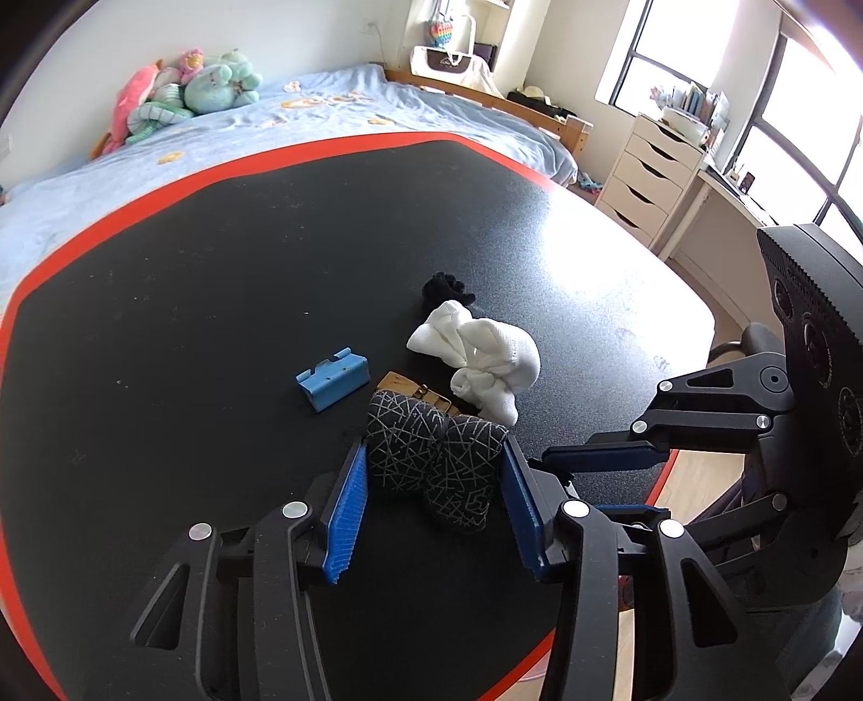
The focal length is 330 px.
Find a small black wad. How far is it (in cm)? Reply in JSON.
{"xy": [445, 289], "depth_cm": 18.6}
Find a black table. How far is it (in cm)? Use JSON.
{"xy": [216, 270], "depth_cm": 18.9}
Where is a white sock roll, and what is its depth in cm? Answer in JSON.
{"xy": [486, 362], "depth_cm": 14.1}
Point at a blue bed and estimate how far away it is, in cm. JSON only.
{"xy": [324, 119], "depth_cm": 64.3}
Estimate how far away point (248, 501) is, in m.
0.117
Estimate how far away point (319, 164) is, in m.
0.310
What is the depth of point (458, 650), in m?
0.097
